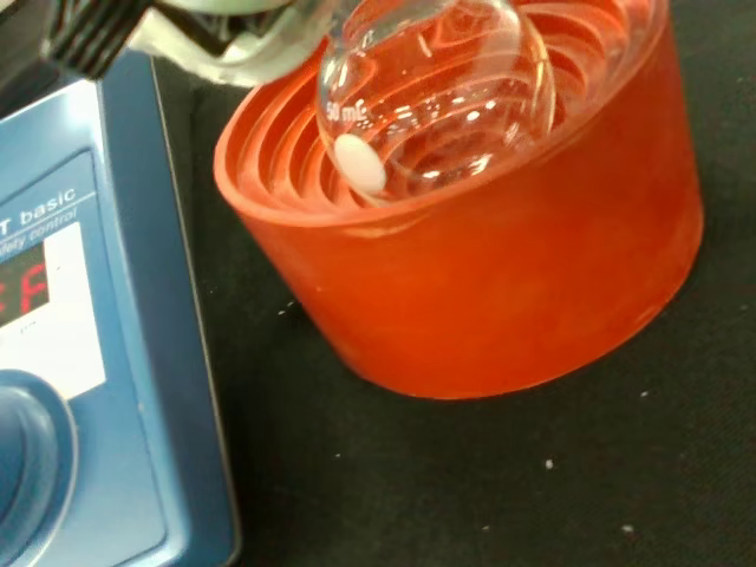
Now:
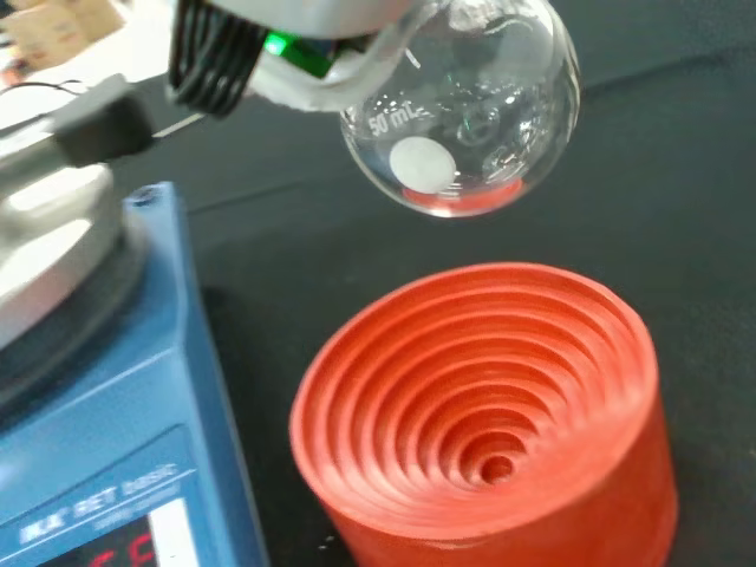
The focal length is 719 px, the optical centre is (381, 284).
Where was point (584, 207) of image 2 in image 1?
out of view
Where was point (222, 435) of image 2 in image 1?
[146, 173]
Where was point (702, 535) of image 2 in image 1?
[733, 256]
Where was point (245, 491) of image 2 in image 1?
[172, 233]
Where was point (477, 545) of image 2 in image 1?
[410, 226]
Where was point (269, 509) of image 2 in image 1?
[231, 284]
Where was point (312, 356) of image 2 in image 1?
hidden
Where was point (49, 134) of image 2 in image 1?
out of view
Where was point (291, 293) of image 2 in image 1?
hidden
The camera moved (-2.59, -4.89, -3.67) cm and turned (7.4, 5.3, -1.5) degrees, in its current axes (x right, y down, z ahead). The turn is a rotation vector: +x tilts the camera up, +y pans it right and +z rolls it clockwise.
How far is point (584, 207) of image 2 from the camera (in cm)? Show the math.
In image 1: out of view, so can't triangulate
Depth: about 31.1 cm
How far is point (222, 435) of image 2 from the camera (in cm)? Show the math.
In image 1: (146, 173)
Lens distortion: small
Corrected for the turn = (146, 173) rotated by (-7.4, -5.3, 1.5) degrees = (75, 257)
Parallax in y = 257 - 435 = -178 px
Pixels from centre = 257 - 284 = -27 px
Depth = (focal length * move down - pixels from centre * move ahead) / parallax = (719 * (-4.89) - (-27) * (-3.67)) / (-178) = (-3515.91 - 99.09) / (-178) = -3615 / (-178) = 20.3 cm
